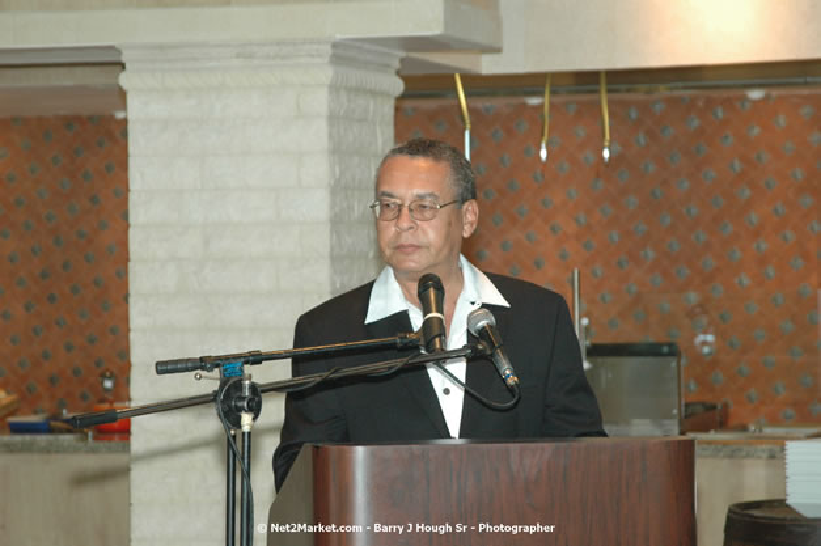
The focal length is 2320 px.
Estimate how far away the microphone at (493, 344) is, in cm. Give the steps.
Edges: (480, 307), (511, 389)
Actual span across the view ≈ 13.9 cm
Span in pixels = √((511 − 480)² + (389 − 307)²) = 88 px
Distance from the camera = focal length × actual span / span in pixels = 2320 × 13.9 / 88 = 366.5 cm
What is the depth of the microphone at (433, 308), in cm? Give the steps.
Edges: (430, 273), (433, 353)
Actual span across the view ≈ 12.8 cm
Span in pixels = √((433 − 430)² + (353 − 273)²) = 80 px
Distance from the camera = focal length × actual span / span in pixels = 2320 × 12.8 / 80 = 371.2 cm
